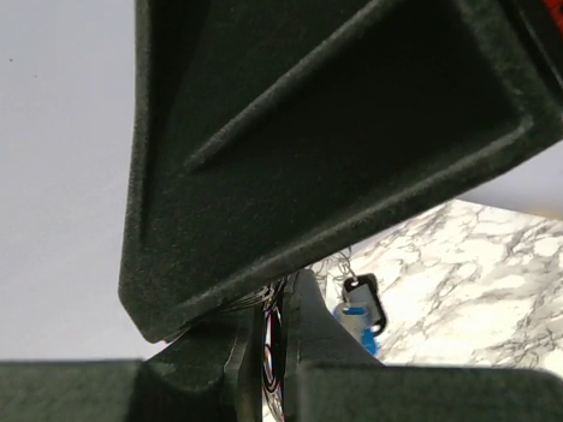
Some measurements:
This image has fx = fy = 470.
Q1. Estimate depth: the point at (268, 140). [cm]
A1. approximately 7.7 centimetres

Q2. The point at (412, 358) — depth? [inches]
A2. approximately 23.0 inches

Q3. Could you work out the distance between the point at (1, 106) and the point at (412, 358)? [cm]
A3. approximately 59.9 centimetres

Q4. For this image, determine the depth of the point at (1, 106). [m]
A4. approximately 0.592 metres

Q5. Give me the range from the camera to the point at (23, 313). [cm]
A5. approximately 64.5 centimetres

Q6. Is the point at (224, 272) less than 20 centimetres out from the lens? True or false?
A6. true

